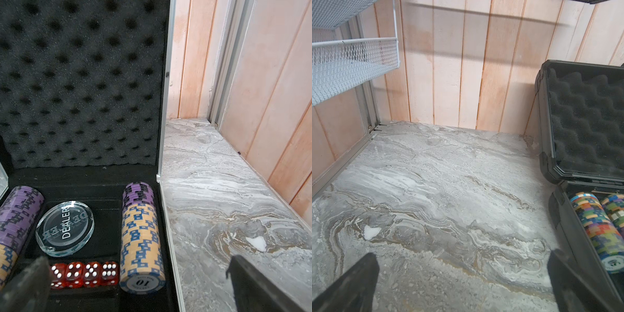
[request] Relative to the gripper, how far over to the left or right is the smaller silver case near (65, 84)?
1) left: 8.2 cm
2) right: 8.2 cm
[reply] 1
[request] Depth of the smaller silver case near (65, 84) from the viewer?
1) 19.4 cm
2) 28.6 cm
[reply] 1
